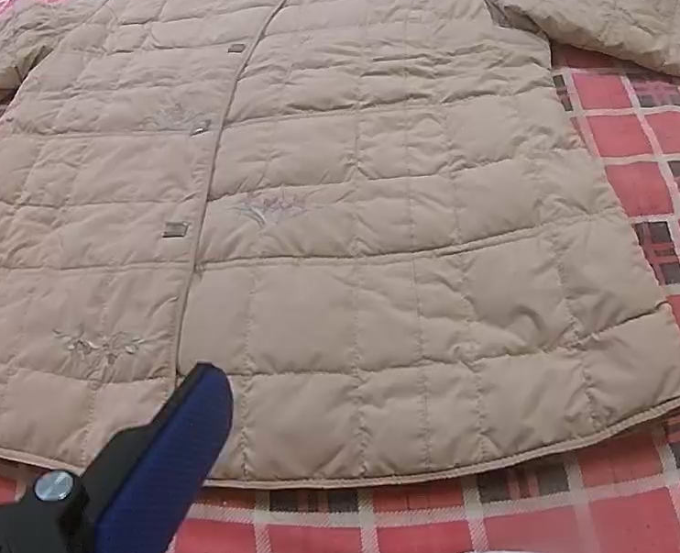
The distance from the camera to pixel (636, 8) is 364 mm.
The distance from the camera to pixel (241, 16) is 441 mm.
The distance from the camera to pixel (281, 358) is 255 mm.
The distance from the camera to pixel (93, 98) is 392 mm.
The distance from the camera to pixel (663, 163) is 313 mm.
